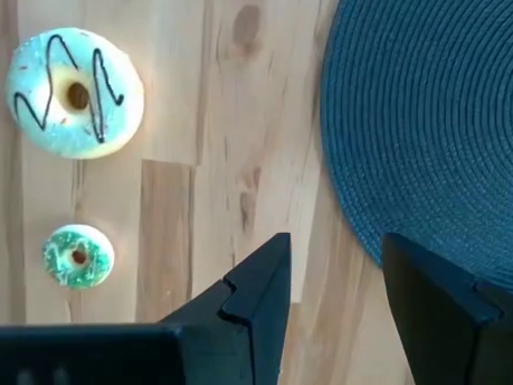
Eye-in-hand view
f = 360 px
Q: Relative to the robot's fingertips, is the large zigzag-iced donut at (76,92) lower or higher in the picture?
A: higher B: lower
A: A
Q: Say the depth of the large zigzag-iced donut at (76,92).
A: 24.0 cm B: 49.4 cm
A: A
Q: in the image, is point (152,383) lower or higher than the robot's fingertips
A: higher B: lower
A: B
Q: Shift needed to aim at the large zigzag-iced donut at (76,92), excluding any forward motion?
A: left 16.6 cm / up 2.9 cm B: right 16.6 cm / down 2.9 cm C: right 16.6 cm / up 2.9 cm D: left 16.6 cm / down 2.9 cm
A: A
